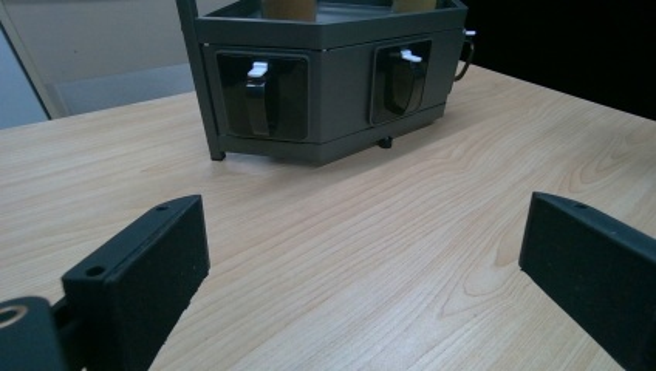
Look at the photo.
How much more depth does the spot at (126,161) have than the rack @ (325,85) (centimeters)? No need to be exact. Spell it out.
five centimetres
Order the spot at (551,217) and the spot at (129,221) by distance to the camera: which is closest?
the spot at (551,217)
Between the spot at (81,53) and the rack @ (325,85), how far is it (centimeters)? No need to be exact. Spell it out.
one hundred fifty-one centimetres
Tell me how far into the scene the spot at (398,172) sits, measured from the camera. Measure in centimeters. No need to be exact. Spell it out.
thirty-six centimetres
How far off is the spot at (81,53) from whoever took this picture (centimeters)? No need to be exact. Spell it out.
one hundred thirty-five centimetres
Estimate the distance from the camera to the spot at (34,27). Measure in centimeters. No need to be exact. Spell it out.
one hundred twenty-three centimetres
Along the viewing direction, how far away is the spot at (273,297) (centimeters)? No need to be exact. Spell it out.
twenty-three centimetres
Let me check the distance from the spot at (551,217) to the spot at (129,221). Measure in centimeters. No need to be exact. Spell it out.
thirty centimetres
